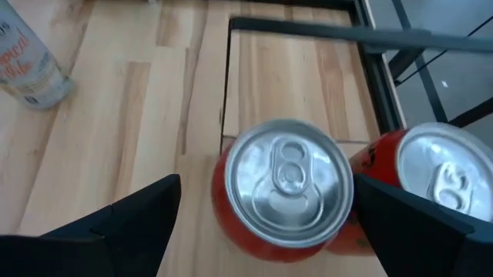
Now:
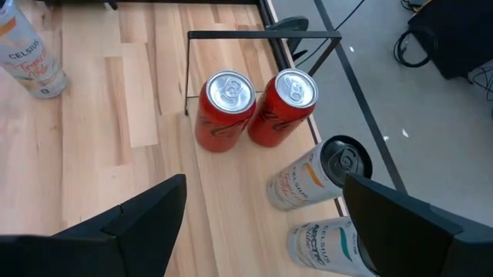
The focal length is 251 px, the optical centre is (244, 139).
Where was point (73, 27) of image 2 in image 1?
[102, 20]
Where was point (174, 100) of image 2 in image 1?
[208, 133]
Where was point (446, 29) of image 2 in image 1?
out of view
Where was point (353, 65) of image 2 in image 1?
[446, 102]
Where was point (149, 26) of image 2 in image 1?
[196, 27]
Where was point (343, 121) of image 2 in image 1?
hidden
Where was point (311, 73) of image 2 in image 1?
[454, 124]
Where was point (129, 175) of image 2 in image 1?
hidden
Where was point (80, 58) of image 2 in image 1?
[98, 60]
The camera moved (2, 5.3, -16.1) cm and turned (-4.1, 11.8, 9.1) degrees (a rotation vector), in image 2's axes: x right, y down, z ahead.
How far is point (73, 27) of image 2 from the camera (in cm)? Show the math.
Match in image 1: (102, 20)
Lens distortion: small
Without the rotation = (102, 20) rotated by (4.1, -11.8, -9.1) degrees = (-8, 8)
Disparity in x = -8 − 73 = -81 px
Pixels from centre = -8 − 244 = -252 px
Depth = (focal length × move right − pixels from centre × move ahead) / disparity = (251 × 2 − (-252) × (-16.1)) / (-81) = (502 − 4057.2) / (-81) = -3555.2 / (-81) = 43.9 cm
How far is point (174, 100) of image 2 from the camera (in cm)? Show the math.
Match in image 1: (208, 133)
Lens distortion: small
Without the rotation = (208, 133) rotated by (4.1, -11.8, -9.1) degrees = (151, 125)
Disparity in y = 125 − 100 = 25 px
Pixels from centre = 125 − 139 = -14 px
Depth = (focal length × move down − pixels from centre × move ahead) / disparity = (251 × 5.3 − (-14) × (-16.1)) / 25 = (1330.3 − 225.4) / 25 = 1104.9 / 25 = 44.2 cm
